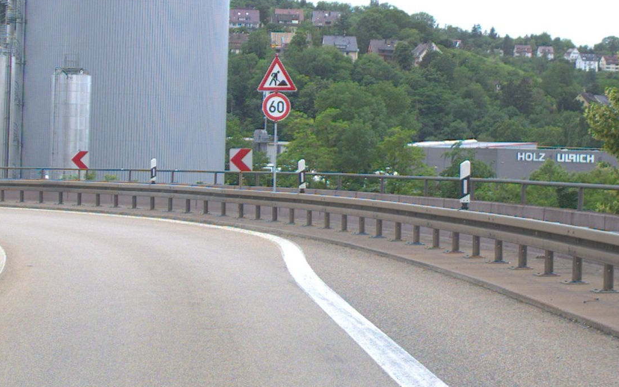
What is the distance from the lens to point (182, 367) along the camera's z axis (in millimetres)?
13813

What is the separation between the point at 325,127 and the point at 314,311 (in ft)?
72.6

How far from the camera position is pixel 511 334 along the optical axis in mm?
16494

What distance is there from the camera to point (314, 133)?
40779mm

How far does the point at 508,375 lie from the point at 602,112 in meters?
20.3

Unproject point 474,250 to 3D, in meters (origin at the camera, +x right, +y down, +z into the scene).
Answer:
(2.34, 0.80, 27.64)

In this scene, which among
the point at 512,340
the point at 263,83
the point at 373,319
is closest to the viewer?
the point at 512,340

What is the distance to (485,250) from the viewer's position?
94.3 feet

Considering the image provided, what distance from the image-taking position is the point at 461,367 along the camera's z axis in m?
14.1

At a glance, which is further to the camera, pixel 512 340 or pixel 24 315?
pixel 24 315

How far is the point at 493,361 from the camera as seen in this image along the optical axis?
14.4 m

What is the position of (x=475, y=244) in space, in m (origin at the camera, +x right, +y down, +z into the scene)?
(2.35, 0.72, 27.64)

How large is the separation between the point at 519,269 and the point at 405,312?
570cm

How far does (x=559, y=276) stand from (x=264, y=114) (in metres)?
18.5

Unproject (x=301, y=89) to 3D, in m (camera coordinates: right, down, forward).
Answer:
(-0.16, -2.17, 40.81)

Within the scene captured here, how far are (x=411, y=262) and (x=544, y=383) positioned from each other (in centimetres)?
1394

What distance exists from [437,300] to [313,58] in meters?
21.1

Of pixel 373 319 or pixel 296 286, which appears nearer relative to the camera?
pixel 373 319

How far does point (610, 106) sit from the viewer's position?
3332cm

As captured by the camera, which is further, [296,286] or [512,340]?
[296,286]

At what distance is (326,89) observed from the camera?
40.7 m

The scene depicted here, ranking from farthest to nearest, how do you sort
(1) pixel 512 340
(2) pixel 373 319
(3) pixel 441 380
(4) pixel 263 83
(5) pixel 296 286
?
1. (4) pixel 263 83
2. (5) pixel 296 286
3. (2) pixel 373 319
4. (1) pixel 512 340
5. (3) pixel 441 380

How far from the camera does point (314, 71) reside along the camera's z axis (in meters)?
40.9
